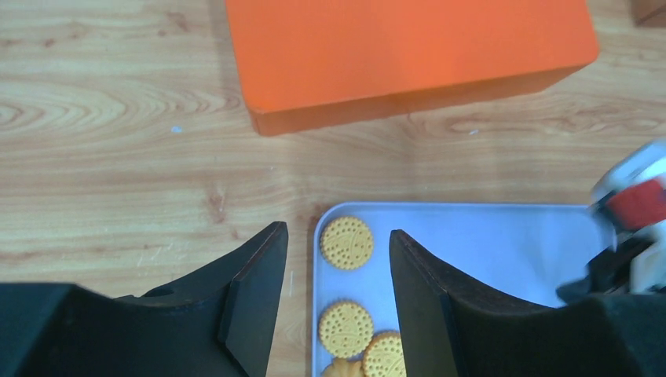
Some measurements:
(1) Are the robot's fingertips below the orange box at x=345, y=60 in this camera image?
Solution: yes
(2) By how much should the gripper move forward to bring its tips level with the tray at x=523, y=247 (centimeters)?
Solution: 9.7
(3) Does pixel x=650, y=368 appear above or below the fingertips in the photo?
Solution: below
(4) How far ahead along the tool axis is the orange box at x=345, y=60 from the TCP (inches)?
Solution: 6.6
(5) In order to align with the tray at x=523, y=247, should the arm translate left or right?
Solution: right
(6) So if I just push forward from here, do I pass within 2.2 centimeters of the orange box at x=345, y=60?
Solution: yes
